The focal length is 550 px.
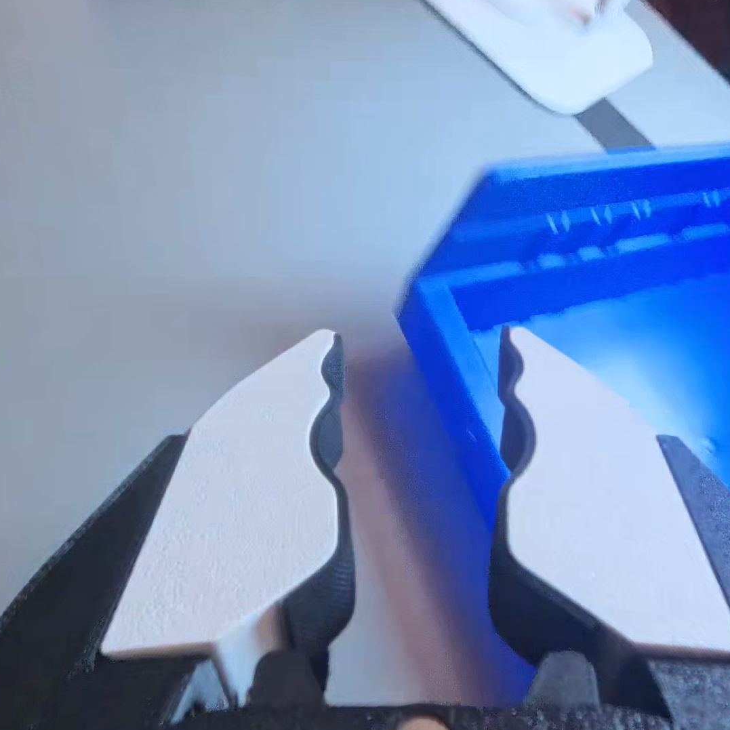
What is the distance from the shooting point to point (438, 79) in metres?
0.351

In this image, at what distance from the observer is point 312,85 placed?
322mm

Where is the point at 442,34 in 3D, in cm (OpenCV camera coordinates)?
(5.6, -22.6, 37.2)

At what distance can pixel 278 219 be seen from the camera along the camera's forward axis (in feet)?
0.906

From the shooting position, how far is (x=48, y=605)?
0.071 m

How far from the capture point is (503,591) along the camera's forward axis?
7.4cm

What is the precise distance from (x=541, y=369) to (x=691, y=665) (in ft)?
0.198

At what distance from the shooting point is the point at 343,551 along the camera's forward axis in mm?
75

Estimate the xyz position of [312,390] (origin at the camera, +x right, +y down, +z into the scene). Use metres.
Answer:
(-0.009, 0.005, 0.106)

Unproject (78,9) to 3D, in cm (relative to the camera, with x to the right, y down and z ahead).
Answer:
(-14.5, -18.5, 30.5)

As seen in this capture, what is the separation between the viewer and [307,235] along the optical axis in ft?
0.906

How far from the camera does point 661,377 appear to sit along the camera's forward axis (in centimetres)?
28.1

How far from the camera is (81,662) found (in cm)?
6.4
